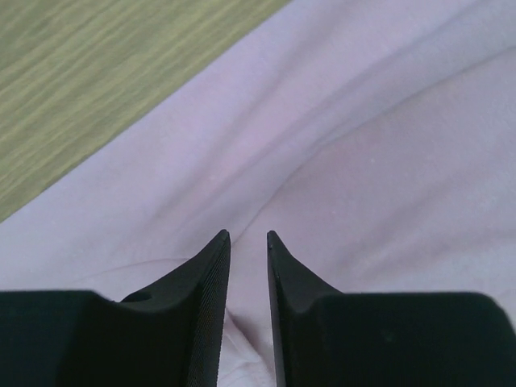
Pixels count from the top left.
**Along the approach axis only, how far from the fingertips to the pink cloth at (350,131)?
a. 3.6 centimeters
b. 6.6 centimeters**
b. 6.6 centimeters

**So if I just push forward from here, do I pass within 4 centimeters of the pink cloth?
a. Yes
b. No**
b. No

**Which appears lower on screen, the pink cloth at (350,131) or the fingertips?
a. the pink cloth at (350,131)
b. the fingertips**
b. the fingertips

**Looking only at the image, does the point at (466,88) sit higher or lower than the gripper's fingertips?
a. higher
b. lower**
a. higher

